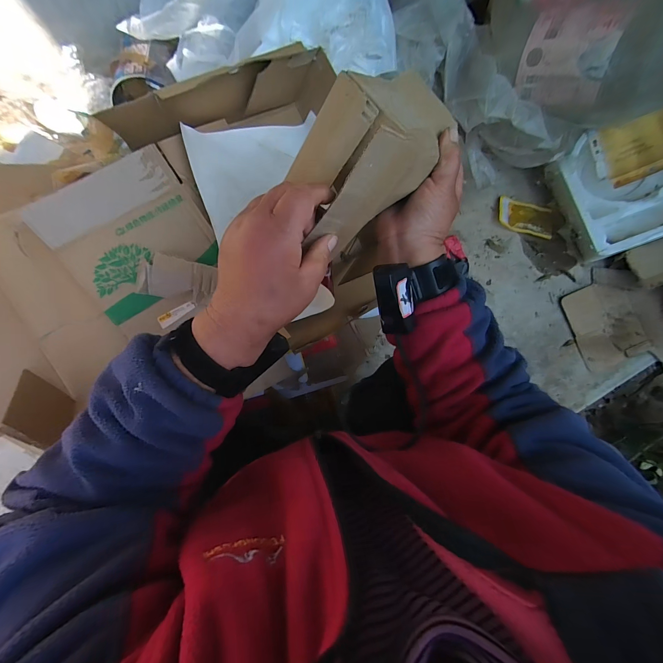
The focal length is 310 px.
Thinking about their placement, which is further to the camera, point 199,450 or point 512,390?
point 512,390

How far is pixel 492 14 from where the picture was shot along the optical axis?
60.5cm

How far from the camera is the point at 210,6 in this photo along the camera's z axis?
55.9cm

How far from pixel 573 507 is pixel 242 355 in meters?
0.24

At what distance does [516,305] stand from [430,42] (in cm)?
61.8

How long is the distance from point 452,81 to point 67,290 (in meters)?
0.80

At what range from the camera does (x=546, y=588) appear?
0.525 feet

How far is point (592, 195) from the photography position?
0.76m

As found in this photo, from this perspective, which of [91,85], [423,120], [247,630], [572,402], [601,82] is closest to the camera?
[247,630]

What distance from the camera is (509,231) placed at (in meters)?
0.83

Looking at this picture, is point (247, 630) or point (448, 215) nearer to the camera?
point (247, 630)

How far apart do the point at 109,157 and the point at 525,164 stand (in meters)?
0.79

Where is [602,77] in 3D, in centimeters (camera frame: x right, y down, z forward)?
(44.3, -41.6, 51.5)

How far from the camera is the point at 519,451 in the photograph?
0.25m

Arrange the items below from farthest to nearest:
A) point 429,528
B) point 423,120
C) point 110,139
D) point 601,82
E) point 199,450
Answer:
1. point 601,82
2. point 110,139
3. point 423,120
4. point 199,450
5. point 429,528

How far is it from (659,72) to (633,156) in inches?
11.26

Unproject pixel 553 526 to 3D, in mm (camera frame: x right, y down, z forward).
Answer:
(131, 116, 186)

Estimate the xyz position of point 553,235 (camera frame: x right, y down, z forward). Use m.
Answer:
(0.574, -0.247, 0.813)

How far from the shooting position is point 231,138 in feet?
1.54

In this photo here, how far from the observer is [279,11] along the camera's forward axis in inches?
21.47

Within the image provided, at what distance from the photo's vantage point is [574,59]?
1.712 feet

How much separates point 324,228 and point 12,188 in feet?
1.60

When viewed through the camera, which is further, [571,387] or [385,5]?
[571,387]
